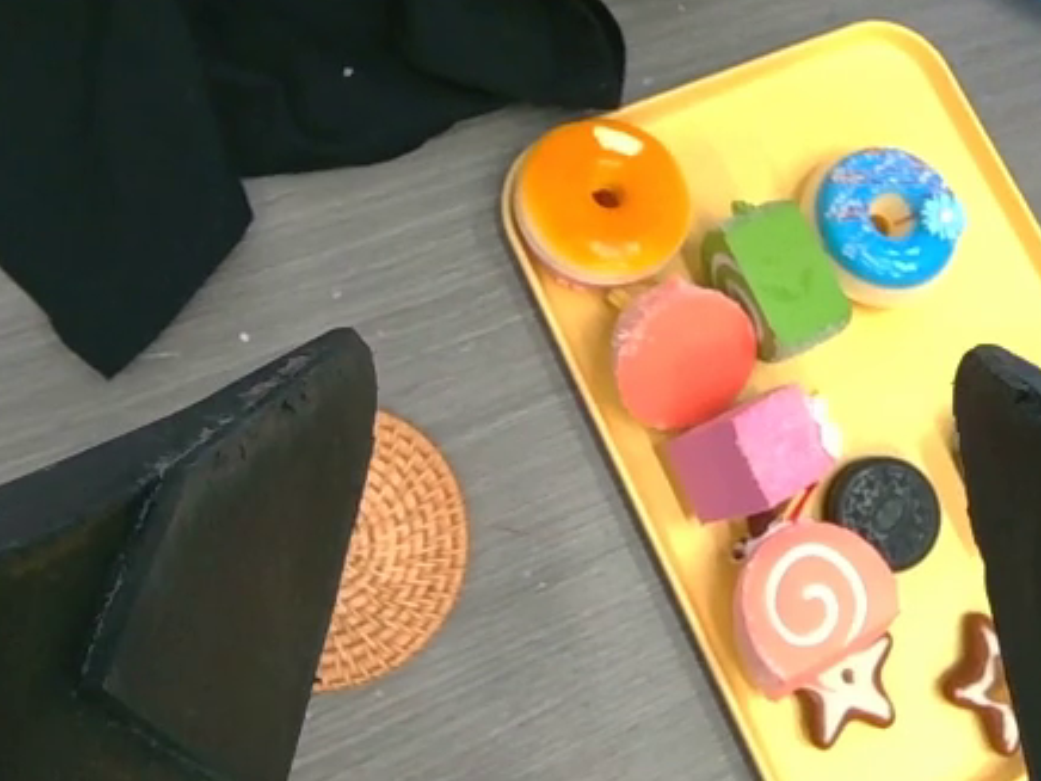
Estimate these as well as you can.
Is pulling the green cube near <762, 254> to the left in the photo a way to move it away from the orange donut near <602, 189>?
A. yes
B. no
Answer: B
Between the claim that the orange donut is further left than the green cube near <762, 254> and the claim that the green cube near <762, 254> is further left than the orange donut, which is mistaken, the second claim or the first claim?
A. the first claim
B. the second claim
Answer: B
